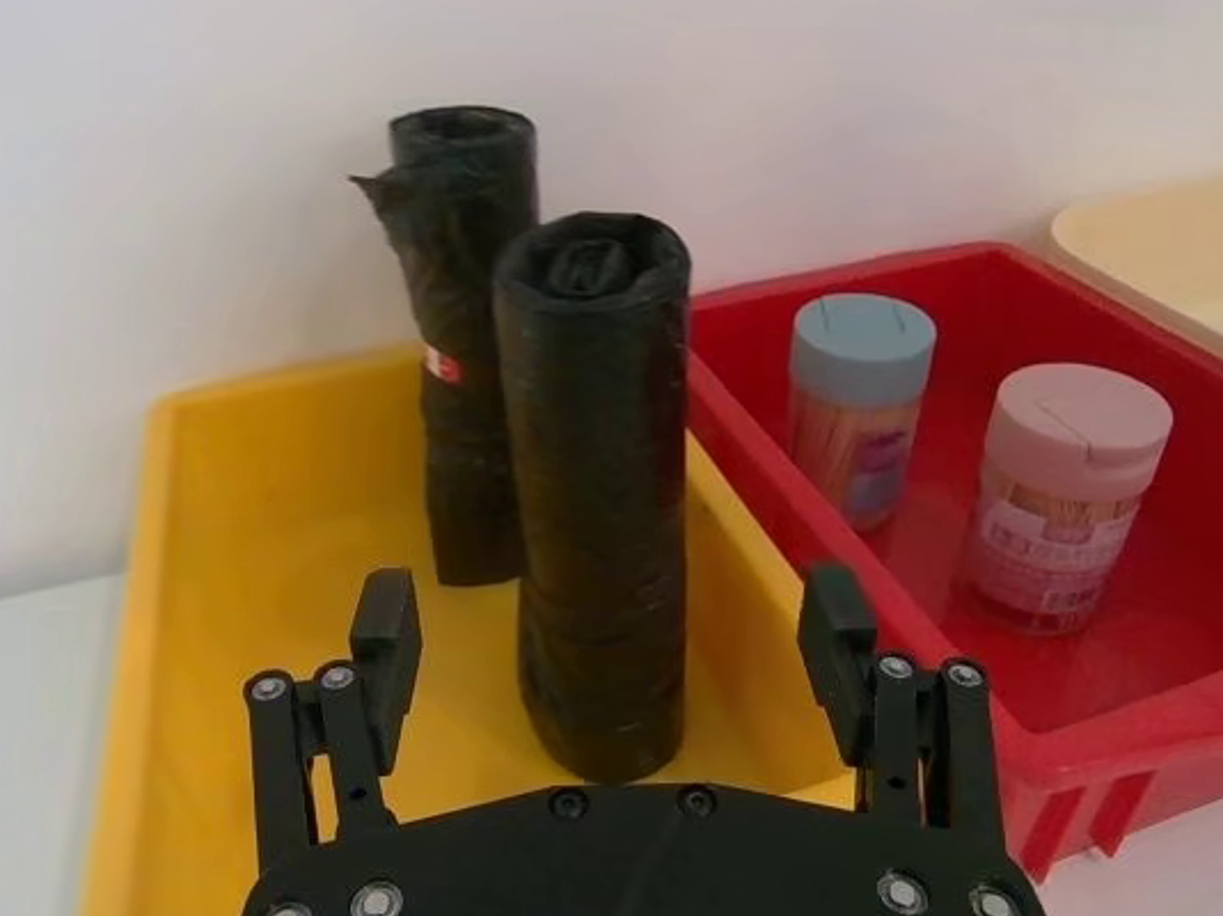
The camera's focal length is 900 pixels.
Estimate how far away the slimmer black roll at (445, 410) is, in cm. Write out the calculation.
Actual size ≈ 16.8 cm
Opposite edges: (445, 108), (445, 582)
Size in the image = 582 − 108 = 474 px
Depth = focal length × actual size ÷ size in the image = 900 × 16.8 ÷ 474 = 31.9 cm
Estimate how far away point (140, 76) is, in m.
0.27
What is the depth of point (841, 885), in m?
0.11
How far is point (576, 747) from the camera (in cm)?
26.7
